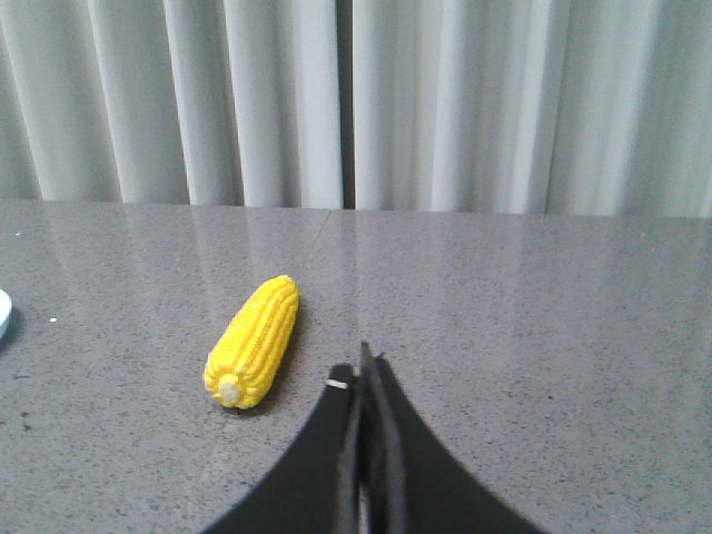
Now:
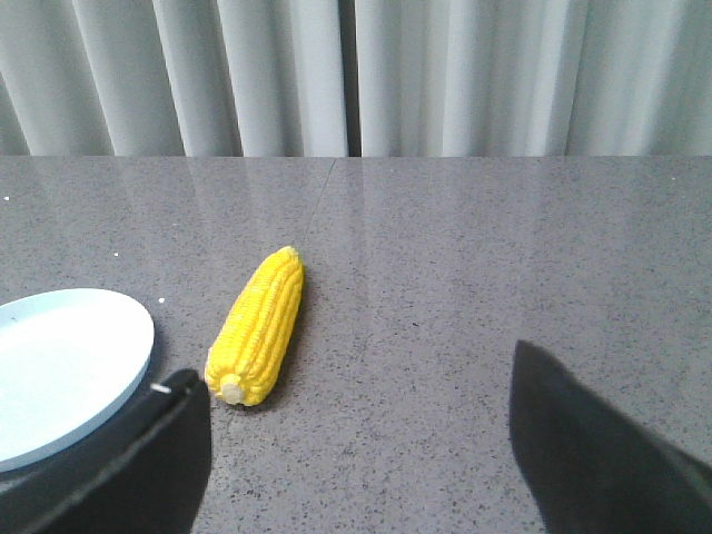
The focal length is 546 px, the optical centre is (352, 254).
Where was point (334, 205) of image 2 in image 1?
[329, 247]
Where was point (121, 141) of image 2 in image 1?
[130, 191]
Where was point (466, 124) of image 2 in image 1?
[453, 181]
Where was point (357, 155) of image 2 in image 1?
[351, 207]
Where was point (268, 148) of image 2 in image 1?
[268, 198]
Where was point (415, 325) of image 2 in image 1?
[402, 347]
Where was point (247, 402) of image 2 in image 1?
[242, 404]
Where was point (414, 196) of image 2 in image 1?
[404, 242]
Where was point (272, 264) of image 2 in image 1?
[270, 286]
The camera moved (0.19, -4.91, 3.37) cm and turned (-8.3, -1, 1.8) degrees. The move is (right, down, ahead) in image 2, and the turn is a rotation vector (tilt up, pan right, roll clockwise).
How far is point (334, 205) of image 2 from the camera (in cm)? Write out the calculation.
Match in image 1: (329, 247)
Lens distortion: small
With the camera's turn undone = (329, 247) rotated by (8.3, 1, -1.8) degrees = (337, 168)
Disparity in y = 168 - 205 = -37 px
Pixels from centre = 168 - 254 = -86 px
Depth = (focal length * move down - pixels from centre * move ahead) / disparity = (546 * (-4.91) - (-86) * 3.37) / (-37) = (-2680.86 - (-289.82)) / (-37) = -2391.04 / (-37) = 64.6 cm
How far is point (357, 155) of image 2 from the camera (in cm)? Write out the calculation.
Match in image 1: (351, 207)
Lens distortion: small
With the camera's turn undone = (351, 207) rotated by (8.3, 1, -1.8) degrees = (358, 126)
Disparity in y = 126 - 155 = -29 px
Pixels from centre = 126 - 254 = -128 px
Depth = (focal length * move down - pixels from centre * move ahead) / disparity = (546 * (-4.91) - (-128) * 3.37) / (-29) = (-2680.86 - (-431.36)) / (-29) = -2249.5 / (-29) = 77.6 cm
